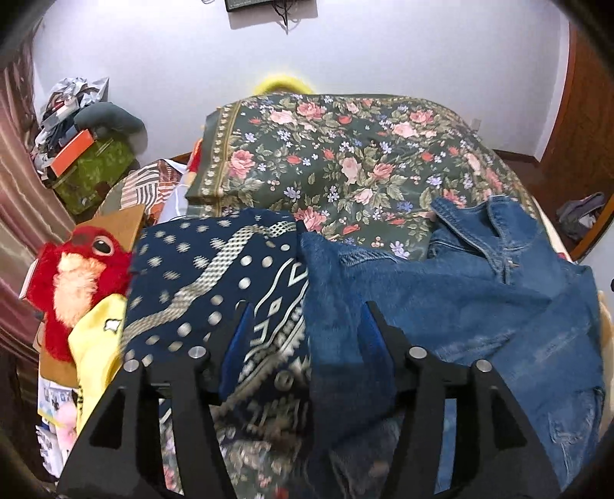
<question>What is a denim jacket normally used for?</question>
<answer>It is worn over the upper body for warmth or style.</answer>
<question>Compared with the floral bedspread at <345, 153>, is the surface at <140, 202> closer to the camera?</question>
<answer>no</answer>
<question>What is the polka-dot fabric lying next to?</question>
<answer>It is lying next to the blue denim clothing.</answer>
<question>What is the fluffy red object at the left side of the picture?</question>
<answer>A stuffed toy</answer>
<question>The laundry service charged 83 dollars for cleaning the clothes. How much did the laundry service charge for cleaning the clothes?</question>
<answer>The laundry service charged 83 dollars.</answer>
